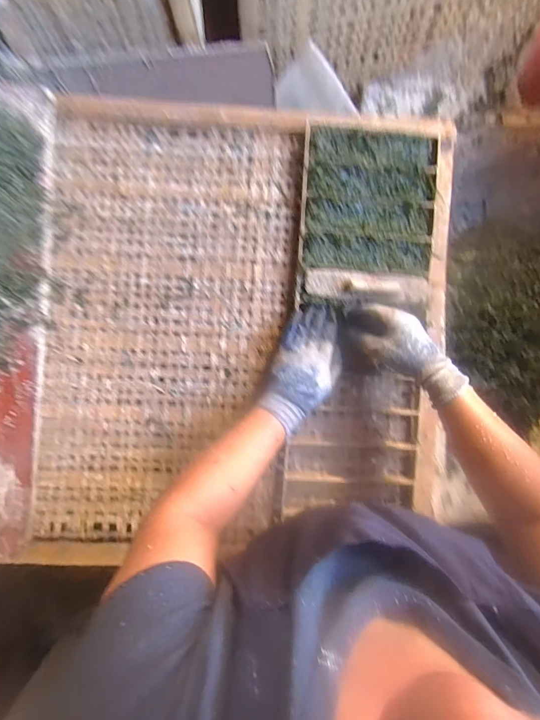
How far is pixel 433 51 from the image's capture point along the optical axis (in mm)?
770

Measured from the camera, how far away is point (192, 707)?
0.174 meters

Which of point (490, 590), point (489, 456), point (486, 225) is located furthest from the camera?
point (486, 225)

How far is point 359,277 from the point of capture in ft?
1.804

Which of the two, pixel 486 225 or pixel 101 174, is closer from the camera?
pixel 101 174

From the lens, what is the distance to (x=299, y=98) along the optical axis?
0.745 meters

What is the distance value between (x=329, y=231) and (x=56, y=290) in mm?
477

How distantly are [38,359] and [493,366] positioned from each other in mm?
836

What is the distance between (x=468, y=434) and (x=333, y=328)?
0.798 feet

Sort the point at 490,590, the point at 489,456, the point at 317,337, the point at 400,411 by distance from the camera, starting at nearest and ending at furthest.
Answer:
the point at 490,590 → the point at 489,456 → the point at 317,337 → the point at 400,411

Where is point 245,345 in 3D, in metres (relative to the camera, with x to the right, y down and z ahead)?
(-0.043, -0.026, 0.574)

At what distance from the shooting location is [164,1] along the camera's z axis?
626mm

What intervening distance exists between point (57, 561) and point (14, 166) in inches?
25.95

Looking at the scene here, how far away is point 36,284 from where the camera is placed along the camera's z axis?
1.802 ft

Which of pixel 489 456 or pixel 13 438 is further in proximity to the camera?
pixel 13 438

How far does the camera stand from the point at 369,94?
2.653 feet

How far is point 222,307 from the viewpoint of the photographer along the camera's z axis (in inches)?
22.58

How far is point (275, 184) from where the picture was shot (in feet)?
1.900

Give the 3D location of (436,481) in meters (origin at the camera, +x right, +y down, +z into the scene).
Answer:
(0.305, 0.223, 0.605)

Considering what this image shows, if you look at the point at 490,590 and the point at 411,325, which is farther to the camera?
the point at 411,325

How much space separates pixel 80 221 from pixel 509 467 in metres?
0.739

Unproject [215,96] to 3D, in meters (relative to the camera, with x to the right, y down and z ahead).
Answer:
(-0.124, -0.598, 0.745)

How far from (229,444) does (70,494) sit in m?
0.341
